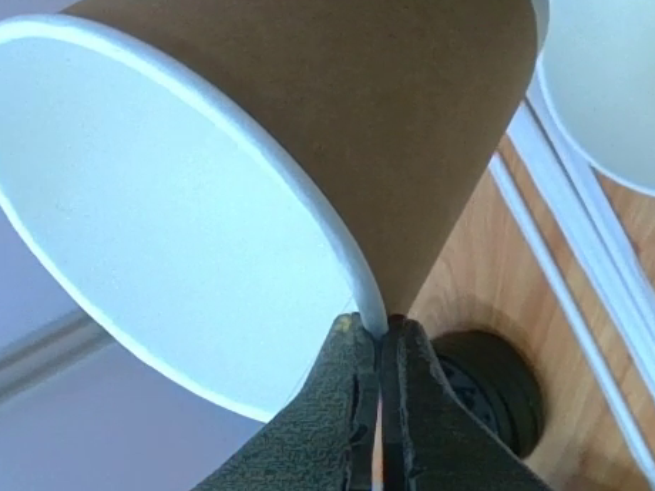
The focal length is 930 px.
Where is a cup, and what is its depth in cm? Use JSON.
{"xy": [238, 121], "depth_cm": 12.4}
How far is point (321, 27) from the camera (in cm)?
13.9
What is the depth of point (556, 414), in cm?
55.1
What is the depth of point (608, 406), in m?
0.518
